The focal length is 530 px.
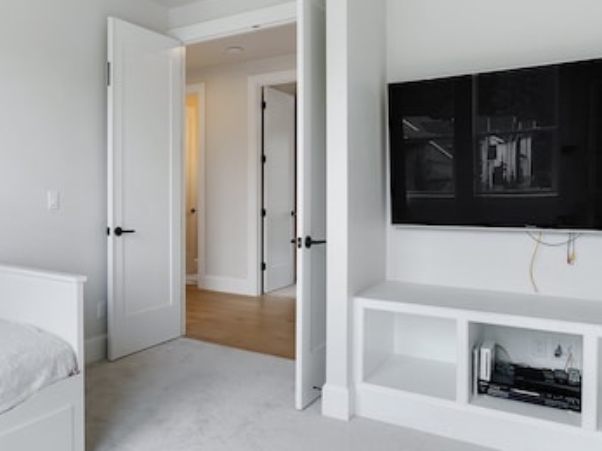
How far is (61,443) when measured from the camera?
1942 mm

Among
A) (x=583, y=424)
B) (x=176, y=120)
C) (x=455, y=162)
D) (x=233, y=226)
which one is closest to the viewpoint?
(x=583, y=424)

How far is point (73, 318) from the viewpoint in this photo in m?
1.95

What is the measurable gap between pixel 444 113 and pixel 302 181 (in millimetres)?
831

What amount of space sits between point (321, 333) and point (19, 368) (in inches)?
68.3

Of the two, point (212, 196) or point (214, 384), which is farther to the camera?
point (212, 196)

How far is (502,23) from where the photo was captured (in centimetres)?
294

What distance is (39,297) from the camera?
205cm

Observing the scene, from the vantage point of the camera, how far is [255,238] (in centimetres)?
563

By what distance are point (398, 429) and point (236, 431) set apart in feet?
2.50

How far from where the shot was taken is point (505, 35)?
293 centimetres

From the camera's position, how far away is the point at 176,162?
3.81m

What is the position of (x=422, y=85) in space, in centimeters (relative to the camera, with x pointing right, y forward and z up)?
(63, 291, 75)

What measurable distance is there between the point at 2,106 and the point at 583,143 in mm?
2907

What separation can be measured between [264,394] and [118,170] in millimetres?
1669

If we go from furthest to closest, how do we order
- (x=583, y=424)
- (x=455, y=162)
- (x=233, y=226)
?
(x=233, y=226), (x=455, y=162), (x=583, y=424)

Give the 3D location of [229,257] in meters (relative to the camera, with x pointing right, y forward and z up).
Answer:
(-0.81, 5.79, -0.35)

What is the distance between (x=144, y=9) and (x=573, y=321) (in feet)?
10.6

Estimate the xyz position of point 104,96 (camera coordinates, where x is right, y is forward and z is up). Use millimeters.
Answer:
(-1313, 3312, 864)

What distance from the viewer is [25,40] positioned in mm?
2742

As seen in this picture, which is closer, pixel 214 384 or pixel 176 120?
pixel 214 384

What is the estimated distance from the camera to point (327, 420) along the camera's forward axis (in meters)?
2.67
